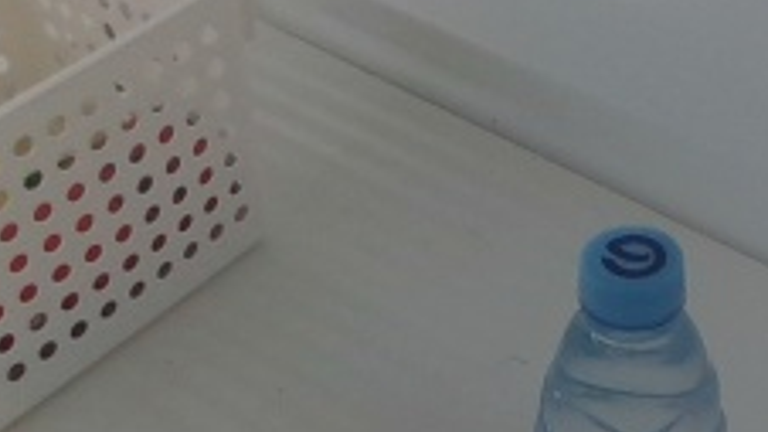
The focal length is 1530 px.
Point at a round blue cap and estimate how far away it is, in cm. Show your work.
Location: (633, 256)
Edges: (579, 278), (684, 278)
Span in the image = 684 - 579 = 105 px
Physical span ≈ 3.1 cm
Depth = focal length · physical span / span in the image = 1530 · 3.1 / 105 = 45.2 cm
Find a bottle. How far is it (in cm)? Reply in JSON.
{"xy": [626, 426], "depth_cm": 47.1}
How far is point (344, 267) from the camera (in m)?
0.70
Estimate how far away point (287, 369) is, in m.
0.66
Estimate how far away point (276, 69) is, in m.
0.82
